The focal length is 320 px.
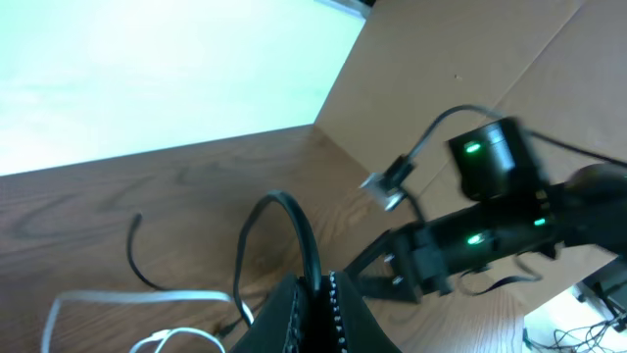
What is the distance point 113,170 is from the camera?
21.51 inches

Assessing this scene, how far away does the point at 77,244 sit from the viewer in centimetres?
42.6

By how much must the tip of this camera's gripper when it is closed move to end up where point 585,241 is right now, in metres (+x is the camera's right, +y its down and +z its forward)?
(0.207, 0.016, 0.145)

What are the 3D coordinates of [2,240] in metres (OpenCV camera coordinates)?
(-0.386, 0.078, 0.388)

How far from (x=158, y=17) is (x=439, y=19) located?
0.641 m

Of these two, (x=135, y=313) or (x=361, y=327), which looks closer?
(x=361, y=327)

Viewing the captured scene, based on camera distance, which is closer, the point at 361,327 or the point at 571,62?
the point at 361,327

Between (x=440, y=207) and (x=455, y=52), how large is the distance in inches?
16.17

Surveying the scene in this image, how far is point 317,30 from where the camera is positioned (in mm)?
760

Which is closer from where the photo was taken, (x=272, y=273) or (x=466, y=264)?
(x=466, y=264)

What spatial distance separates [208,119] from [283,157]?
8.73 inches

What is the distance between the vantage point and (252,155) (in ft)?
2.533

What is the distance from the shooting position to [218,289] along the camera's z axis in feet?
1.553

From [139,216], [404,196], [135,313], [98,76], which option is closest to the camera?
[404,196]

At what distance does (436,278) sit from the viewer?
0.273m

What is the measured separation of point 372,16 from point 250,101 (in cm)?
42.4

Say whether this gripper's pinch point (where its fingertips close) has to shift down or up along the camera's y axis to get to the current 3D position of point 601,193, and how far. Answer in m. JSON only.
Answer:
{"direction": "up", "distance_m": 0.021}

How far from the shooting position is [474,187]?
0.947ft

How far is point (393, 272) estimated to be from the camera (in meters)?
0.290

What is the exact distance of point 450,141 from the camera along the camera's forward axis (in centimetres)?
29.5

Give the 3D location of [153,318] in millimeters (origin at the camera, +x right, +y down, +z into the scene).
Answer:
(-207, 180, 402)

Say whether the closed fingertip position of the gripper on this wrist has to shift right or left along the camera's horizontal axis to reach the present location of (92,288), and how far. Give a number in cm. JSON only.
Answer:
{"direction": "left", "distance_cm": 27.9}

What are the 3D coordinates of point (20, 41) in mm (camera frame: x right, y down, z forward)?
(-343, -157, 366)

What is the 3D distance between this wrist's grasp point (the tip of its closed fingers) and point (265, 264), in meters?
0.476

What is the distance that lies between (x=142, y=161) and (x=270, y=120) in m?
0.365

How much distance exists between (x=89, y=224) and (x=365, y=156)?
2.405 feet

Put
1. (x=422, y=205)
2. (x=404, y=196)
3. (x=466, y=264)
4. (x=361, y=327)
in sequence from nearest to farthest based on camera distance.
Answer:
(x=361, y=327), (x=466, y=264), (x=404, y=196), (x=422, y=205)
